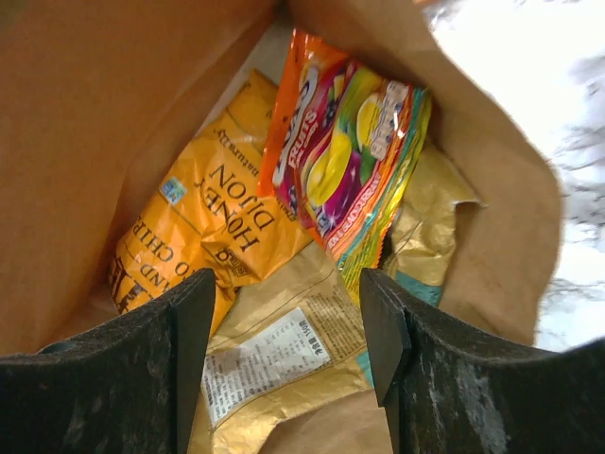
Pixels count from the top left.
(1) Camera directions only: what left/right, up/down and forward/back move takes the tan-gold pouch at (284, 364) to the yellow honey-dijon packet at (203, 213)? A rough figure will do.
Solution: Left by 7 cm, then up by 11 cm, then forward by 6 cm.
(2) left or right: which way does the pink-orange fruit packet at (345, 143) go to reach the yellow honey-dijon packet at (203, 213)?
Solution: Left.
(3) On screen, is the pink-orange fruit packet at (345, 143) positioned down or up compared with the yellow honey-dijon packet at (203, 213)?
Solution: Up.
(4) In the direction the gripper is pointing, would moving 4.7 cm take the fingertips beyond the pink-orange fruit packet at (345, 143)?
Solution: No.
